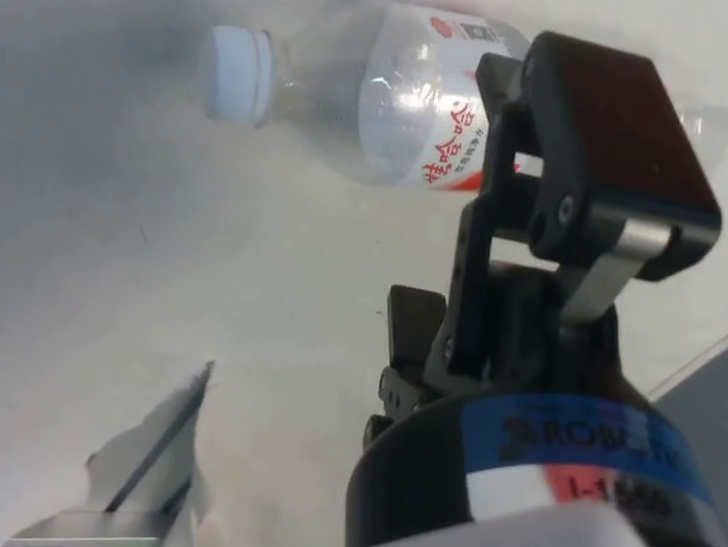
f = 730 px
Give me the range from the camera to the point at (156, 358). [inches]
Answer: 15.8 inches.
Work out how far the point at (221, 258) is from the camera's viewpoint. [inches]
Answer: 14.4 inches.
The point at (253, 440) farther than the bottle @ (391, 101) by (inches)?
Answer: 9.3 inches.
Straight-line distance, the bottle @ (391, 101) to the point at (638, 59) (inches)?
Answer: 4.2 inches.
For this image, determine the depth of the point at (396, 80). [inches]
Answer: 10.0 inches.
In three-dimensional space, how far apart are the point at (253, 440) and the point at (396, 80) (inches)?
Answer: 12.2 inches.
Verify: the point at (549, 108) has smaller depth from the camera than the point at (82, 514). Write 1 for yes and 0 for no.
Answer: 1
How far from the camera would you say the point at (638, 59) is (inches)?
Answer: 6.5 inches.
